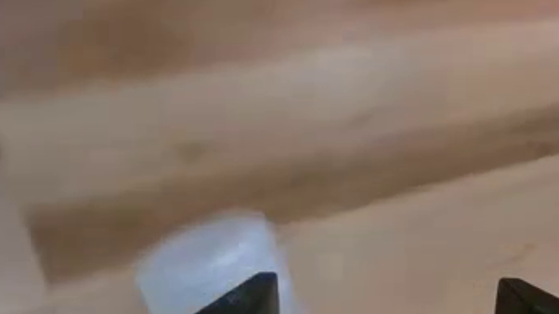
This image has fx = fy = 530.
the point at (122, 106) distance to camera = 131 millimeters
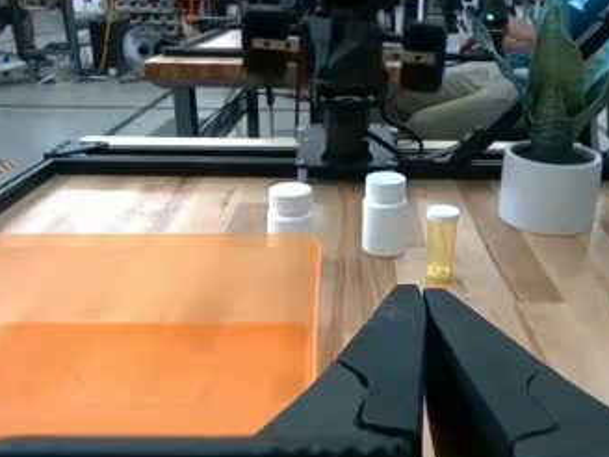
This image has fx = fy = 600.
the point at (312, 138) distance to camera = 806 millimeters
